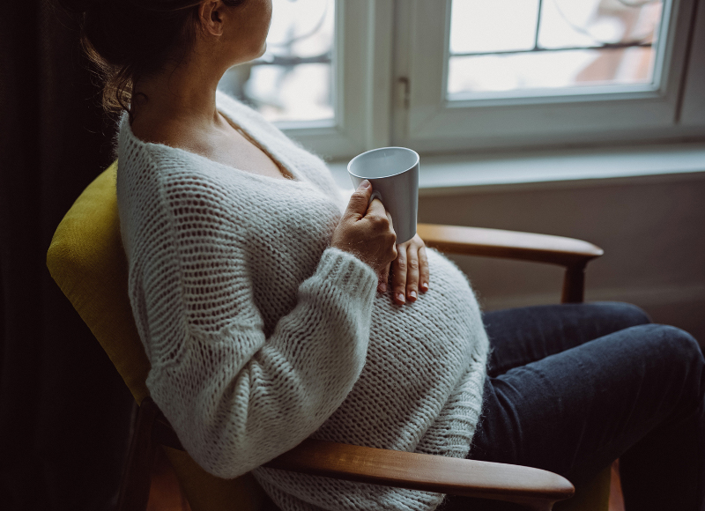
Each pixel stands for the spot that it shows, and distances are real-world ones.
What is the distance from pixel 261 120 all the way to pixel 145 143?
386 millimetres

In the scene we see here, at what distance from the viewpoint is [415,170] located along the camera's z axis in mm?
795

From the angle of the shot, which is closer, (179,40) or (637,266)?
(179,40)

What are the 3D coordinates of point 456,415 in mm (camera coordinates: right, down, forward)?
(160, 247, 848)

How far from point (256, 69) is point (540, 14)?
77cm

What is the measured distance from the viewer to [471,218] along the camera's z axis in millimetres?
1498

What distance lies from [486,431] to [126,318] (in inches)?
22.4

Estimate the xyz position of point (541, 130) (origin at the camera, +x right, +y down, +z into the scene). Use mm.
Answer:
(540, -356, 1570)

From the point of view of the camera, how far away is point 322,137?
1.53 m

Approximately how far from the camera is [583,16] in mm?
1494

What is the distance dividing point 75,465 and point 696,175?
1666 mm

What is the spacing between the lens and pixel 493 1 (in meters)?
1.44

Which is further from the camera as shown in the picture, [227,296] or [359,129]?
[359,129]

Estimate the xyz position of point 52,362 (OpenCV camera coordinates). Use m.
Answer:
(-0.57, 0.20, 1.04)

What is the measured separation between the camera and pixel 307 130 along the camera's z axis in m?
1.52

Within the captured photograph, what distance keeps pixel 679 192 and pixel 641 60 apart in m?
0.39

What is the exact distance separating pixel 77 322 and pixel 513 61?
4.19ft

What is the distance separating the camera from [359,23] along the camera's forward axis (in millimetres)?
1398

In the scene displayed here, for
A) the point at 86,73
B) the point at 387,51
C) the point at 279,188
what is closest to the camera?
the point at 279,188

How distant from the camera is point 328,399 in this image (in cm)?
73

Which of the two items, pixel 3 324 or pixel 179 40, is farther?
pixel 3 324

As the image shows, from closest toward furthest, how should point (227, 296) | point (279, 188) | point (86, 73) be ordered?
1. point (227, 296)
2. point (279, 188)
3. point (86, 73)

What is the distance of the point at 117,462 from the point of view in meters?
1.21
